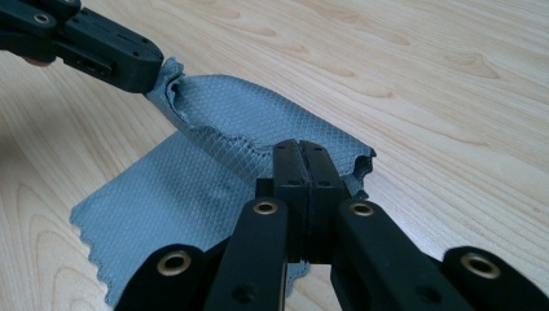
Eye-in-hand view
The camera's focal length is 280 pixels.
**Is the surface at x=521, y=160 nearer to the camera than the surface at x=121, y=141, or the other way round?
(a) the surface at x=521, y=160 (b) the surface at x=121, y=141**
a

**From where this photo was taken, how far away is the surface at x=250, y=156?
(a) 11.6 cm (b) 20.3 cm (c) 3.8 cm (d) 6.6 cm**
a

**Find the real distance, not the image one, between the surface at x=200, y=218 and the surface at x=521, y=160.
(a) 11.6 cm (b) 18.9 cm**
b

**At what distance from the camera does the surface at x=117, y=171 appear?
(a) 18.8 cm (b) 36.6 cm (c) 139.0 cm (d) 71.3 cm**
a

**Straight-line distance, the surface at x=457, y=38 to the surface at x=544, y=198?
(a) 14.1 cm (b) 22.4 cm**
a

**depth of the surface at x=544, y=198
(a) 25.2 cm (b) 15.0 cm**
b

